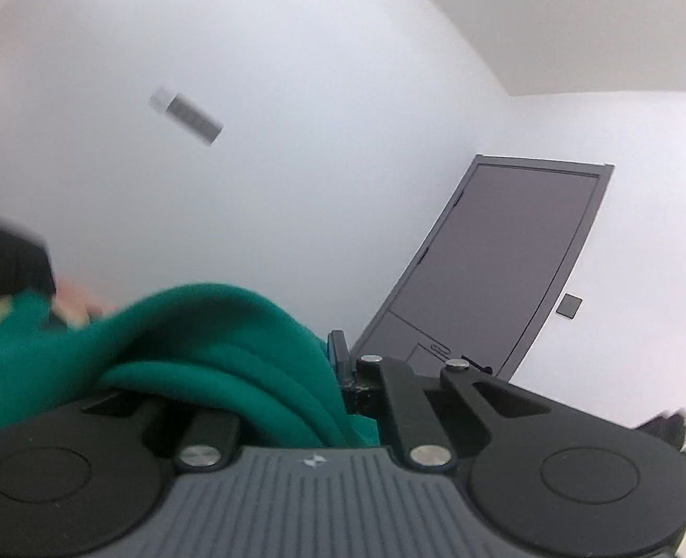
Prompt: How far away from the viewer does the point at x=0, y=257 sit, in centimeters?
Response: 49.5 centimeters

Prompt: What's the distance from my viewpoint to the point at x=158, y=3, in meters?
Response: 1.311 meters

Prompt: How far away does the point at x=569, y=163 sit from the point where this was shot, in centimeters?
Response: 176.8 centimeters

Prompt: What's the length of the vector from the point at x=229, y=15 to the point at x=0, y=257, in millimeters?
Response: 1559 millimeters

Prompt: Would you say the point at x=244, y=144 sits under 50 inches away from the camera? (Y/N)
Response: N

